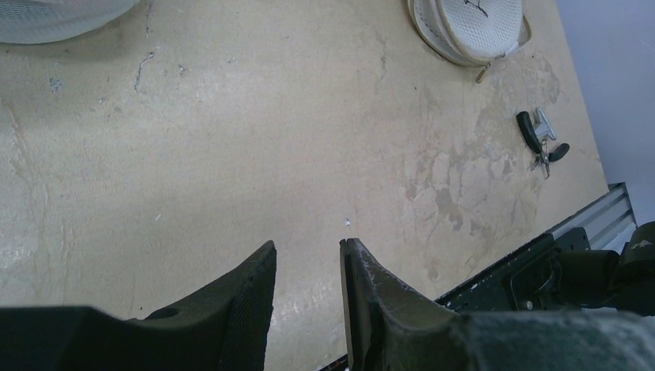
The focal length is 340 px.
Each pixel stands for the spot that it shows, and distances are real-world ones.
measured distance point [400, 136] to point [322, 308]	0.173 metres
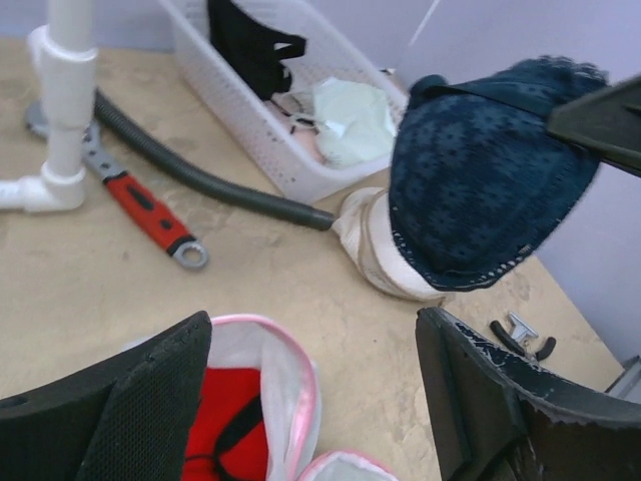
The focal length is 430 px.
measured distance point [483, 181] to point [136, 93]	0.490 metres
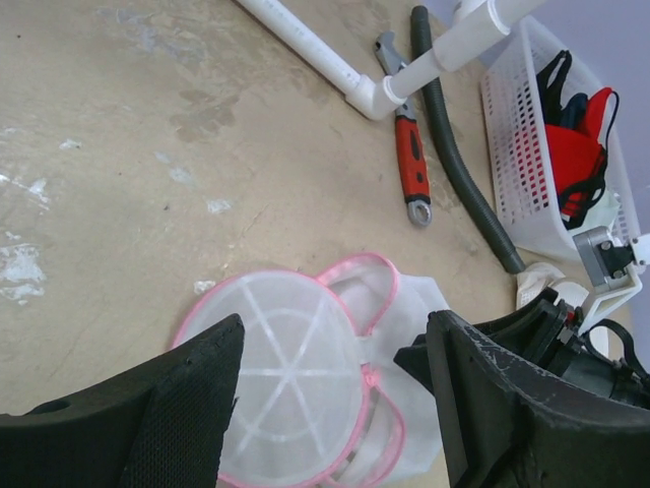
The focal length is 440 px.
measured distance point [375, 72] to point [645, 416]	0.512 metres
